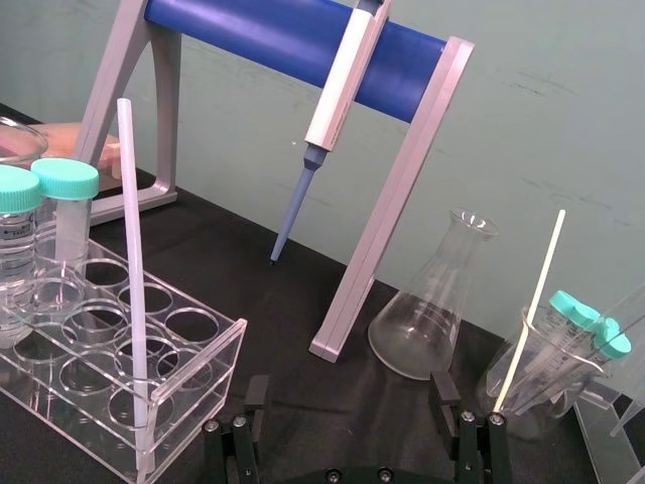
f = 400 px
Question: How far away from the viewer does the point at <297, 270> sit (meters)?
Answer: 0.465 m

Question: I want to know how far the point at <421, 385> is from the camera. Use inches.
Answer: 14.0 in

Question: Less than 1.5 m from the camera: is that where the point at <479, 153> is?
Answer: yes

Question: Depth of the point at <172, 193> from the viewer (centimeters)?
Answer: 51.1 cm

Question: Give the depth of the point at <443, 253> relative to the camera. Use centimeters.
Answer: 33.6 cm

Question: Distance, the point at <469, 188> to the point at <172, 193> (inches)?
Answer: 18.6 in

